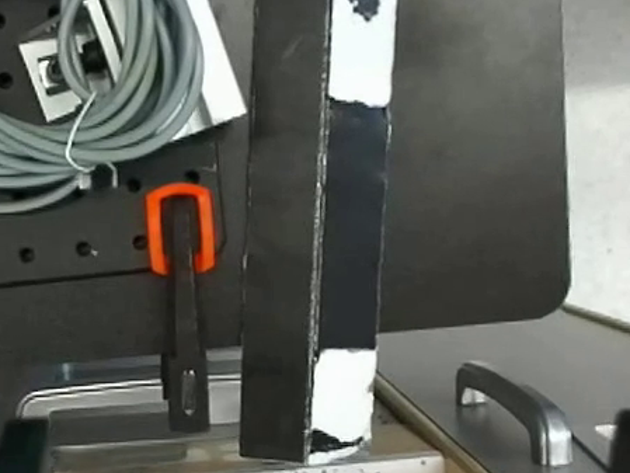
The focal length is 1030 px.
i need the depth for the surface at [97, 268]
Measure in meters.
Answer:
I'd say 0.450 m.
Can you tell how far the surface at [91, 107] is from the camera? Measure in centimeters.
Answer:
Depth: 42.1 cm.
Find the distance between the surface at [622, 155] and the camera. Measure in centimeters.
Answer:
Looks like 124.7 cm.
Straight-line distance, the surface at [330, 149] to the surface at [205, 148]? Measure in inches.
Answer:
Estimated: 2.1 in.
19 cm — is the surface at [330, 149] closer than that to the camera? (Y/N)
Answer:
N
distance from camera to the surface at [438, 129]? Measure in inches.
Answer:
Approximately 18.9 in.
